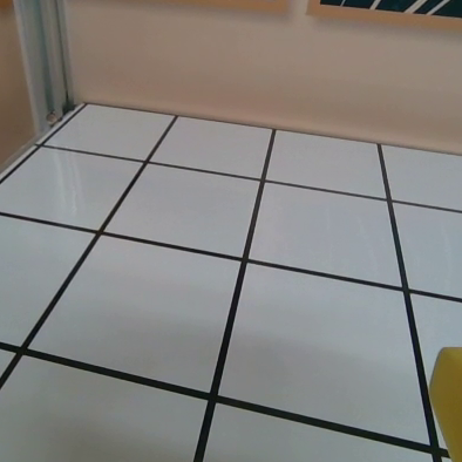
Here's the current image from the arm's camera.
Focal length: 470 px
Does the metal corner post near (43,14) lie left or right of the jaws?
Left, that's it.
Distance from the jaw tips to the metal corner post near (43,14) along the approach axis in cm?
It's 42.1 cm.
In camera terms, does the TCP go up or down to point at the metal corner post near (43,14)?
Needs to go up.
